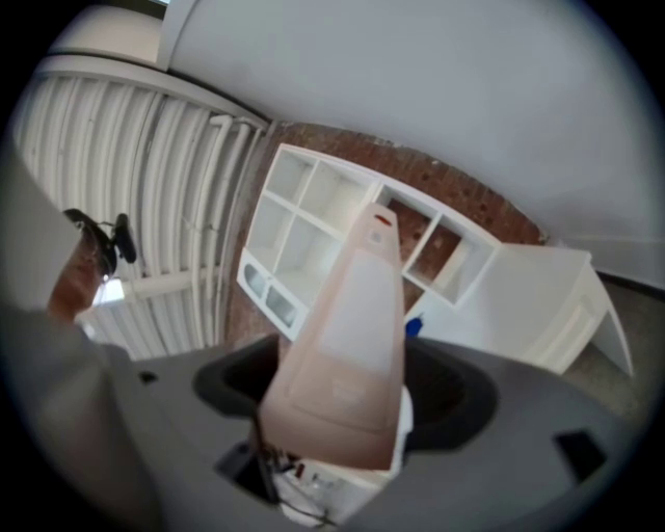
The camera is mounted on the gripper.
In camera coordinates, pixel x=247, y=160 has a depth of 112.6 cm.
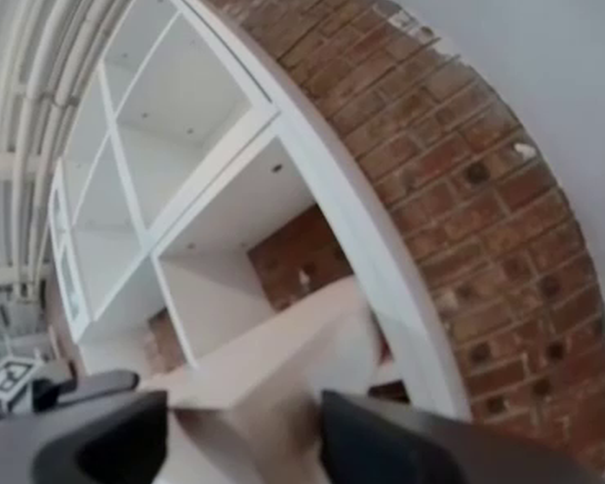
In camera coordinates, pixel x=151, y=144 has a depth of 45.0 cm.
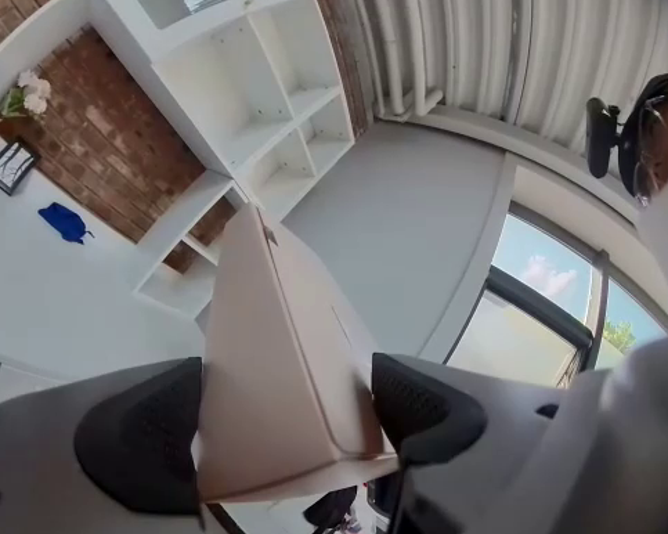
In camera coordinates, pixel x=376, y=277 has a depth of 98.2 cm.
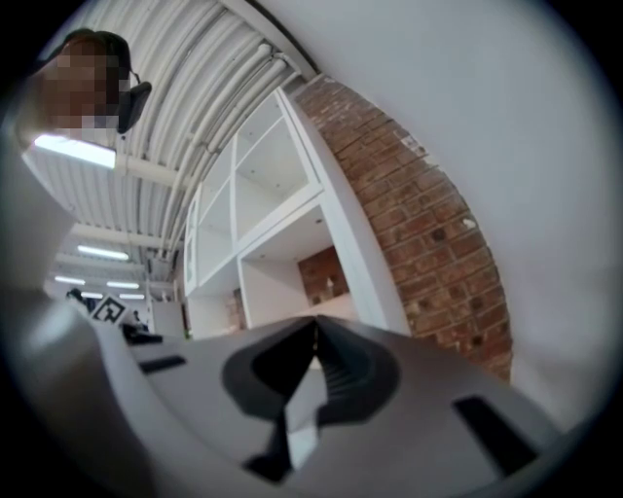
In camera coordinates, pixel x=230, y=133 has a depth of 105.3 cm.
